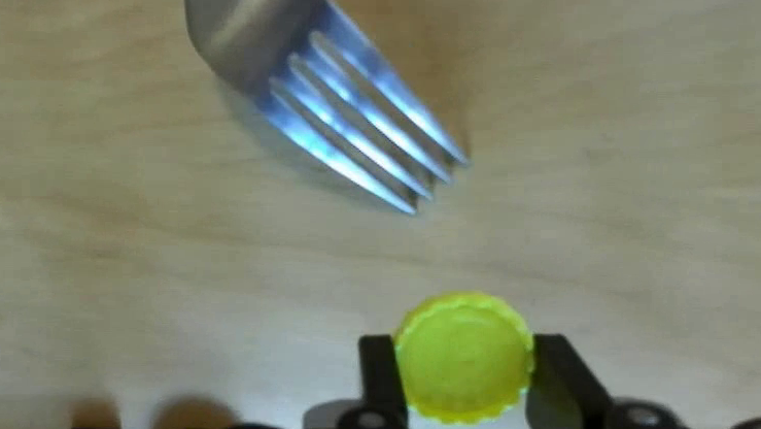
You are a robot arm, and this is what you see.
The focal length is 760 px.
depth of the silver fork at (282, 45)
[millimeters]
Approx. 159 mm
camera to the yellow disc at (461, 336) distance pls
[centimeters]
Approx. 15.4 cm
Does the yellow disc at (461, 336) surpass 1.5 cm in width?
Yep
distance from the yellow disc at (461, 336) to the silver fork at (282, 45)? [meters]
Approx. 0.071 m
